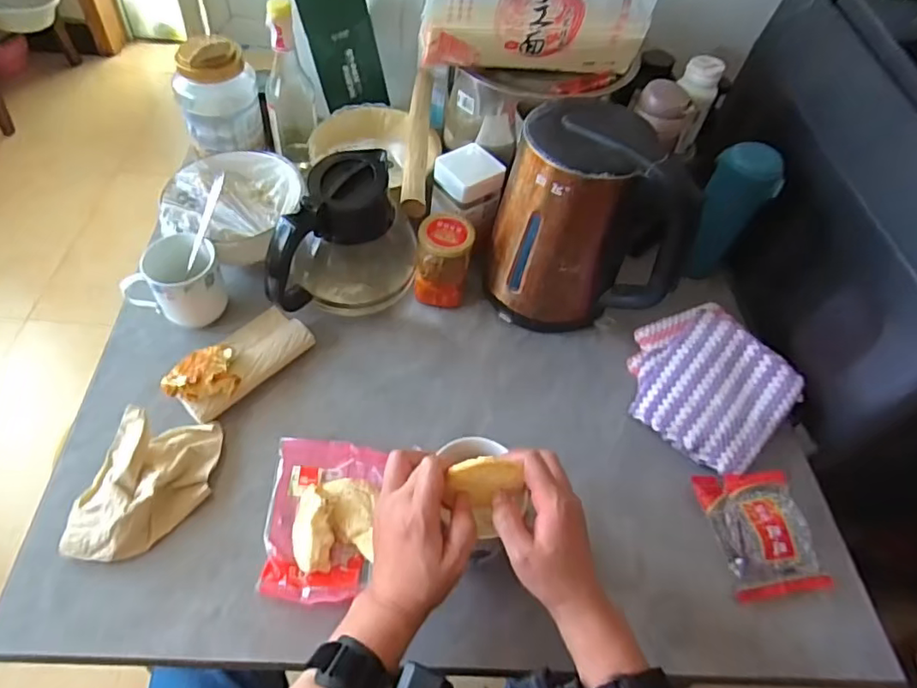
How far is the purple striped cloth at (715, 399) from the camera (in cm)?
61.1
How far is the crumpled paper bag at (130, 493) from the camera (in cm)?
53.2
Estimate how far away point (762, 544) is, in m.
0.515
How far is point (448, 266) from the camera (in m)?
0.643
